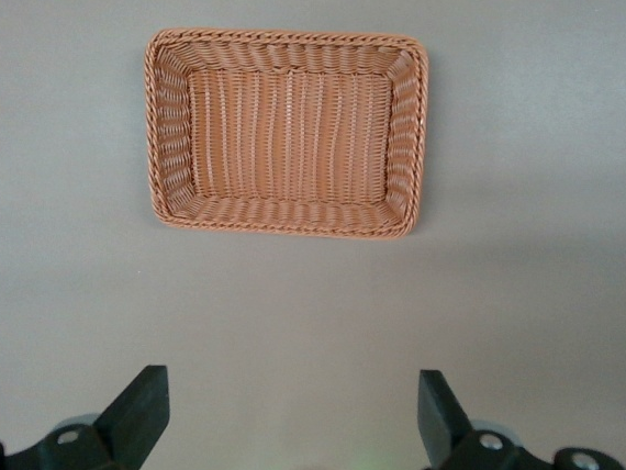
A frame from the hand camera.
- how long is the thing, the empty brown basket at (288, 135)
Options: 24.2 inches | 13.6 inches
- 13.6 inches
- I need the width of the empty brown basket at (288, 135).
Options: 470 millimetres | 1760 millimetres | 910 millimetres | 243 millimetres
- 243 millimetres
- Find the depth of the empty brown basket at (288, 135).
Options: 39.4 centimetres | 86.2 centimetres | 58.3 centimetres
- 58.3 centimetres
